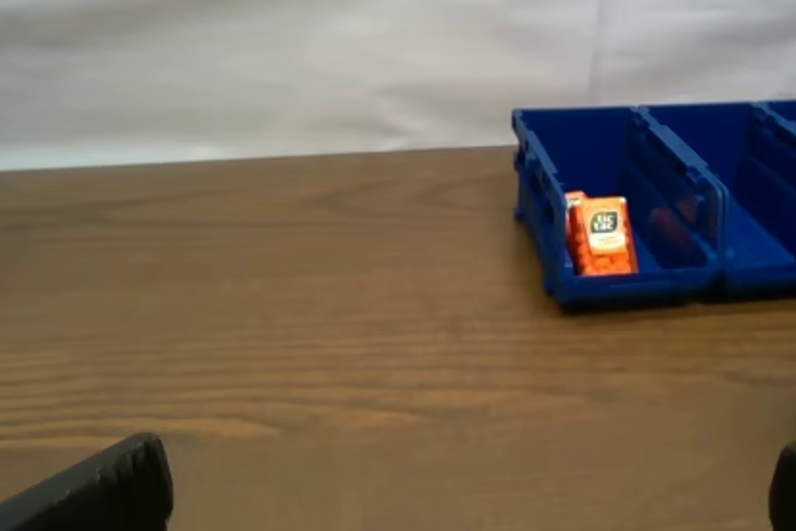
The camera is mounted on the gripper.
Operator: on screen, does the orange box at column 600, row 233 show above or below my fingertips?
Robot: above
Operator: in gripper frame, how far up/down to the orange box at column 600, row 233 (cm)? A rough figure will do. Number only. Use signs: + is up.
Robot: -10
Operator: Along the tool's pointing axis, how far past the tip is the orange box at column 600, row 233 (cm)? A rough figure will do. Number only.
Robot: 30
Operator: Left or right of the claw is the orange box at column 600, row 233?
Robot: right
